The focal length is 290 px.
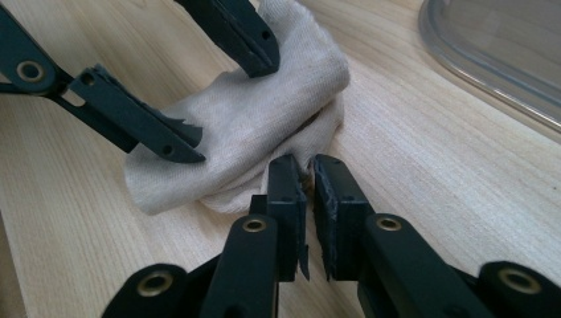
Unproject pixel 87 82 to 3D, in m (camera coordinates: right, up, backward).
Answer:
(-0.052, 0.020, -0.077)

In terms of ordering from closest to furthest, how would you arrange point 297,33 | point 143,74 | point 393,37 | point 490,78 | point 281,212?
point 281,212 < point 297,33 < point 490,78 < point 393,37 < point 143,74

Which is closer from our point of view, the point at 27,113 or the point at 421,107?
the point at 421,107

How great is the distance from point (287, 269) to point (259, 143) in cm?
3.6

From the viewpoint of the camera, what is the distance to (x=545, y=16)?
4.84 inches

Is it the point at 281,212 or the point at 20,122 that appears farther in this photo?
the point at 20,122

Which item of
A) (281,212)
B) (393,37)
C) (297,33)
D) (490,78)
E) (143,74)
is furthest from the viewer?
(143,74)

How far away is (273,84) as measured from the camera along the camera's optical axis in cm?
9.2

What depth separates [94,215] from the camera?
0.131 m

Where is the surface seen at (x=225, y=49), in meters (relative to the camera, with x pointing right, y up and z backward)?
(-0.020, 0.040, -0.105)

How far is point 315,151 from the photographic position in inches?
3.69

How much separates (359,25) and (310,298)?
0.127 metres

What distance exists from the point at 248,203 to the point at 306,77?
4.5 cm

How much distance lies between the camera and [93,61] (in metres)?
0.178

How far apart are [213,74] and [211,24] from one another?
55mm

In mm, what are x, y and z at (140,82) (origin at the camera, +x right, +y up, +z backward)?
(-78, 43, -161)

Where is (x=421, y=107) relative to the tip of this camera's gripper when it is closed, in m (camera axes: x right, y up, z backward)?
(0.050, 0.028, -0.007)

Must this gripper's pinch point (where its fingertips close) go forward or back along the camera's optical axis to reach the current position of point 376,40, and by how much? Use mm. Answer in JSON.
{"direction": "forward", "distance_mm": 26}

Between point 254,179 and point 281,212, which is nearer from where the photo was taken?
point 281,212

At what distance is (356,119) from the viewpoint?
0.403 feet

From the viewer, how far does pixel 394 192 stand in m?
0.107

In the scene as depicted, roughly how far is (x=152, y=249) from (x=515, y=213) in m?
0.134

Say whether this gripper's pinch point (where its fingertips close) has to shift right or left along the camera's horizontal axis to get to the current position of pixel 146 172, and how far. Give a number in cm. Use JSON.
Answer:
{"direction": "left", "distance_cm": 5.7}

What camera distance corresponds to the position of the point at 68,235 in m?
0.129

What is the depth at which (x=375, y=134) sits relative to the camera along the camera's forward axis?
4.66 inches

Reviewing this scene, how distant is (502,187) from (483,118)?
0.093 feet

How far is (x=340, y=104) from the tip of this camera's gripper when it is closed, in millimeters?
33
